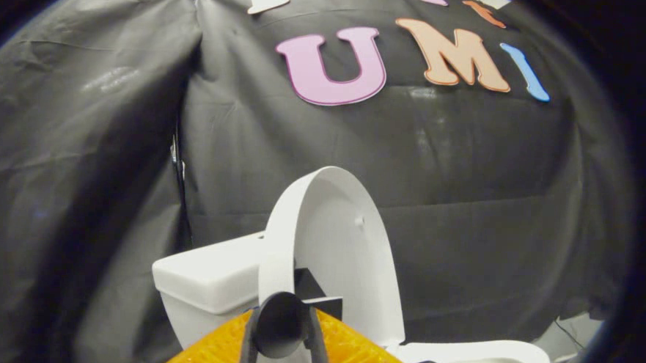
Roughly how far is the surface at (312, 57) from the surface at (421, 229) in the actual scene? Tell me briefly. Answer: It comes to 24.9 inches.
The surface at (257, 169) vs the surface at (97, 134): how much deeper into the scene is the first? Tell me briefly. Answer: Something like 11.0 inches.
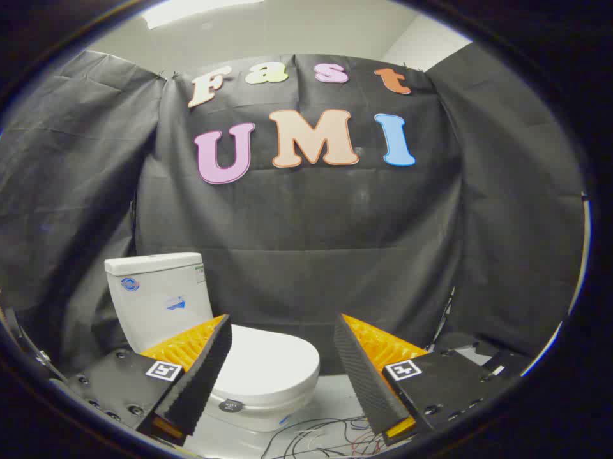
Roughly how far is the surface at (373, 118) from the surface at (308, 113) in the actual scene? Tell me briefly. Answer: It comes to 11.2 inches.
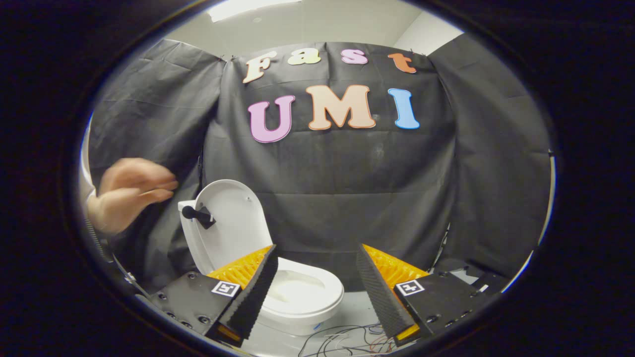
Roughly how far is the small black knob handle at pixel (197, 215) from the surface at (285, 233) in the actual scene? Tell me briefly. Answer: It comes to 21.9 inches.
